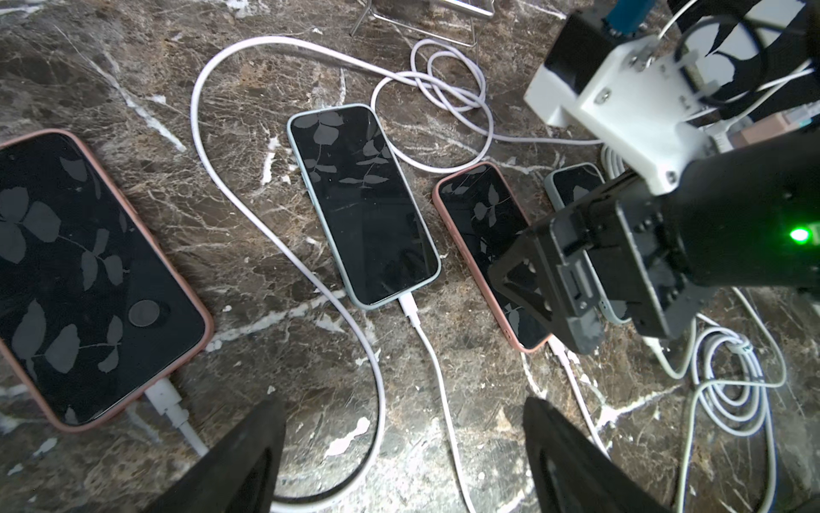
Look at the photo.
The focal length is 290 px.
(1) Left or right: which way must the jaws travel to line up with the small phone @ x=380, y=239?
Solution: left
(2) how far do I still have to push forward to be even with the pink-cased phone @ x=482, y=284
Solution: ~13.1 centimetres
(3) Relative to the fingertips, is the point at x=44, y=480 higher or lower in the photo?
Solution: lower
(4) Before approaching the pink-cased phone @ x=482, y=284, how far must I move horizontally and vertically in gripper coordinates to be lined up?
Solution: right 6.4 centimetres, down 3.9 centimetres
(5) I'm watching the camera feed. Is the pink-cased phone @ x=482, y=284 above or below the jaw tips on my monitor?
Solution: above
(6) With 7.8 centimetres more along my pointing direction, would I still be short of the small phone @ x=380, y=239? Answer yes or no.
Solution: yes
